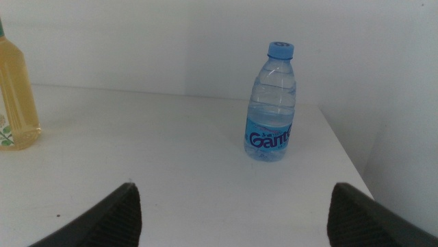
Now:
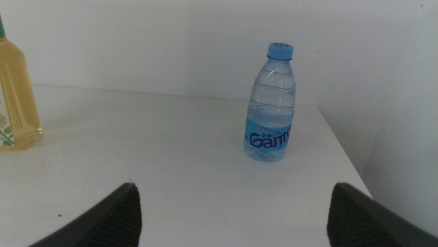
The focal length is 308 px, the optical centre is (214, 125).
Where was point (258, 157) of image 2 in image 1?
[258, 157]
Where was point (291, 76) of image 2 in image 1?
[291, 75]
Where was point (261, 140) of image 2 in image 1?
[261, 140]
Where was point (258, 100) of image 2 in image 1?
[258, 99]
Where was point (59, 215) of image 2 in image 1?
[58, 216]
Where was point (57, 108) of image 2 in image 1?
[56, 107]
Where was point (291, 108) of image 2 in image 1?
[292, 107]
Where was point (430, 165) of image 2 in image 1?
[431, 164]
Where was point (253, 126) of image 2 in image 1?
[253, 126]
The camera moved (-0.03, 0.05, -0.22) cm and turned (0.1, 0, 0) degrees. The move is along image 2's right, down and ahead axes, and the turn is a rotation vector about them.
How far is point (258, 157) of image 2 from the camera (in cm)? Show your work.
In image 1: (258, 157)
Lens distortion: small
Corrected for the turn = (258, 157) rotated by (-0.1, 0, 0) degrees = (258, 158)
Shift in y = 158 − 157 = 1 px, too small to triangulate
Depth by eye ≈ 44.2 cm
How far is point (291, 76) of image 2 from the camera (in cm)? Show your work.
In image 1: (291, 75)
Lens distortion: small
Corrected for the turn = (291, 75) rotated by (-0.1, 0, 0) degrees = (291, 76)
Shift in x = 291 − 291 = 0 px, too small to triangulate
Depth by eye ≈ 40.5 cm
